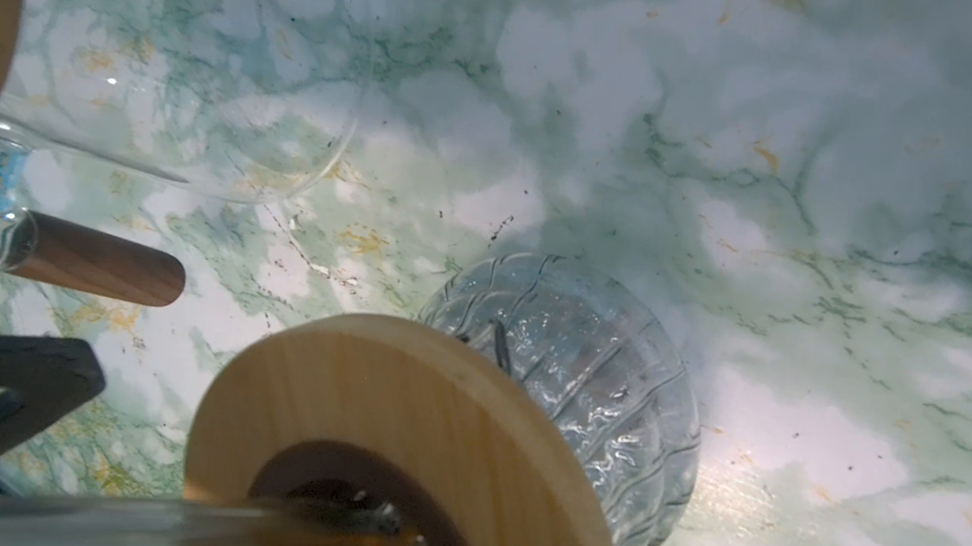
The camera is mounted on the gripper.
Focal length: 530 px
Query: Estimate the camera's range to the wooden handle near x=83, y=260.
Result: 18.2 centimetres
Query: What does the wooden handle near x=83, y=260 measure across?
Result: 2.0 centimetres
